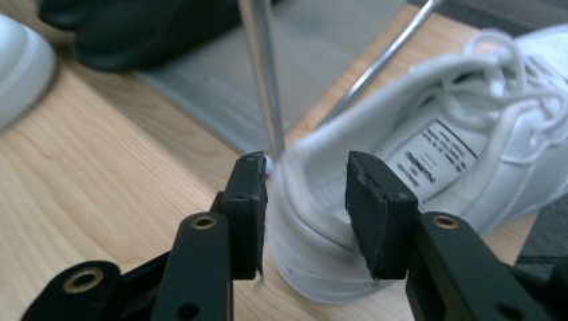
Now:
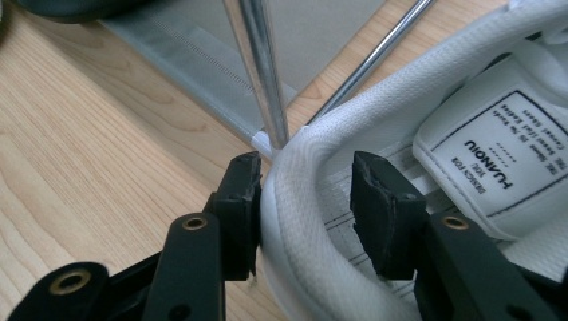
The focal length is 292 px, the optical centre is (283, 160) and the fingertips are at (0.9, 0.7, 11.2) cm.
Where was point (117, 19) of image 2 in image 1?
[147, 70]
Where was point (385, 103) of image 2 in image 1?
[347, 127]
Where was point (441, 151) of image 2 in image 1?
[390, 160]
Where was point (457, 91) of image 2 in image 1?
[401, 120]
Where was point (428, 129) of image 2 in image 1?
[382, 145]
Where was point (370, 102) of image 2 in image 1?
[338, 125]
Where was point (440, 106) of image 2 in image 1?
[391, 131]
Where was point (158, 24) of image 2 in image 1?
[181, 74]
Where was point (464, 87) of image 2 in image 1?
[405, 118]
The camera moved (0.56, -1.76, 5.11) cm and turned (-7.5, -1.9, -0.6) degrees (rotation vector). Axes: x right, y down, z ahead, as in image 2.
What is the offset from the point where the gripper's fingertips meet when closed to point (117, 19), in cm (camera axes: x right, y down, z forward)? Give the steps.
Same point in image 1: (147, 70)
Lens distortion: small
Without the rotation = (147, 70) rotated by (7.5, 1.9, 0.6) degrees = (153, 26)
Shift in x = 153 − 117 = 36 px
Pixels from centre = 153 − 283 = -130 px
Depth = (focal length × move right − pixels from centre × move ahead) ÷ shift = (292 × 0.56 − (-130) × 5.11) ÷ 36 = (163.52 − (-664.3)) ÷ 36 = 827.82 ÷ 36 = 23.0 cm
Right of the camera ≈ -13.2 cm
Down from the camera ≈ -11.2 cm
Offset = (right, down, depth) − fingertips = (-13.2, -11.2, 23.0) − (0.9, 0.7, 11.2) = (-14.1, -11.9, 11.8) cm
Between the fingers? no
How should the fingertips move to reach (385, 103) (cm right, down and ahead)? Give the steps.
Same point in image 1: (347, 127)
Lens distortion: small
Without the rotation = (347, 127) rotated by (7.5, 1.9, 0.6) degrees = (359, 88)
Shift in x = 359 − 385 = -26 px
Pixels from centre = 359 − 283 = 76 px
Depth = (focal length × move right − pixels from centre × move ahead) ÷ shift = (292 × 0.56 − 76 × 5.11) ÷ (-26) = (163.52 − 388.36) ÷ (-26) = -224.84 ÷ (-26) = 8.6 cm
Right of the camera = (x − centre x) × depth ÷ focal length = (385 − 283) × 8.6 ÷ 292 = 3.0 cm
Down from the camera = (y − centre y) × depth ÷ focal length = (103 − 160) × 8.6 ÷ 292 = -1.7 cm
Offset = (right, down, depth) − fingertips = (3.0, -1.7, 8.6) − (0.9, 0.7, 11.2) = (2.1, -2.4, -2.6) cm
Between the fingers? no
